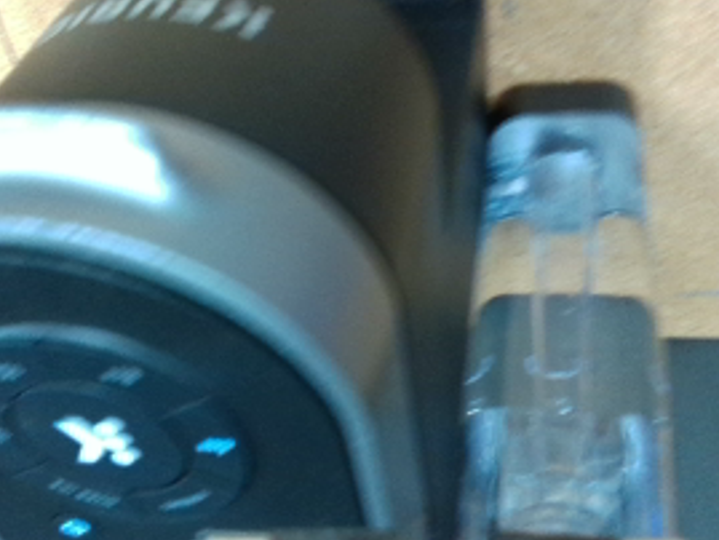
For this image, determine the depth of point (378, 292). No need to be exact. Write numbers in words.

Seventeen centimetres.

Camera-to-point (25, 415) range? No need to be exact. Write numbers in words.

Seventeen centimetres.

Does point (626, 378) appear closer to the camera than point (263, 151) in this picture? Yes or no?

No.

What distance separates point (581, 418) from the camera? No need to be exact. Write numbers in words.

Thirty-two centimetres.

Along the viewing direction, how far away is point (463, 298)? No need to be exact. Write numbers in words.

Thirty-two centimetres.

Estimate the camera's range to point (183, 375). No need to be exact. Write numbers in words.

Sixteen centimetres.

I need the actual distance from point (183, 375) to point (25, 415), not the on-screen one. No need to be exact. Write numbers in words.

Four centimetres.

